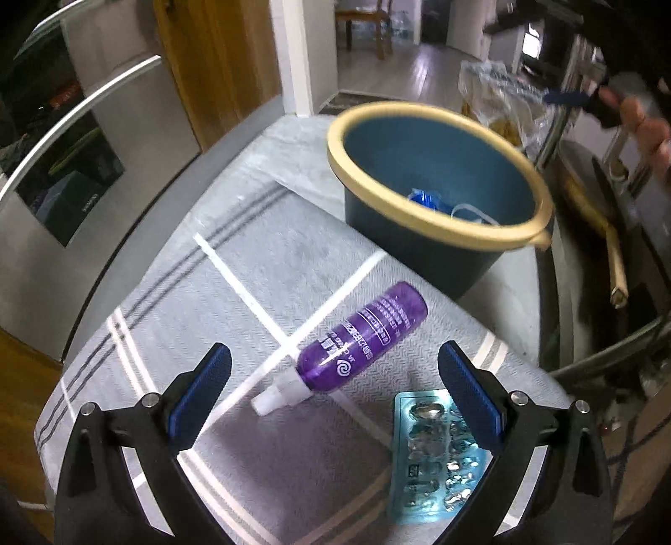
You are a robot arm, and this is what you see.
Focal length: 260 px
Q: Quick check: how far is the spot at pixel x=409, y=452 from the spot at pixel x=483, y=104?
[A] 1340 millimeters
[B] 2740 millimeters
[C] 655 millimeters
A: C
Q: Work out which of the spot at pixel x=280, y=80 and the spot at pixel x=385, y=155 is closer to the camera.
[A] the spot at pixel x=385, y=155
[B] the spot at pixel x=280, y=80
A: A
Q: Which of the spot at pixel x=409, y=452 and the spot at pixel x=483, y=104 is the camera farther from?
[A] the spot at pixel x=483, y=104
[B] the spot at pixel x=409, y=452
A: A
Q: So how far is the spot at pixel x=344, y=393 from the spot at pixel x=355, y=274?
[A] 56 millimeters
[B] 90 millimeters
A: B
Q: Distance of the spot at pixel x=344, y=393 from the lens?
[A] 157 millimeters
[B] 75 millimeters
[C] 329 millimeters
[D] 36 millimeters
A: A
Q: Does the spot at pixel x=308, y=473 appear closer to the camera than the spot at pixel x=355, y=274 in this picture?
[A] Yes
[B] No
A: A
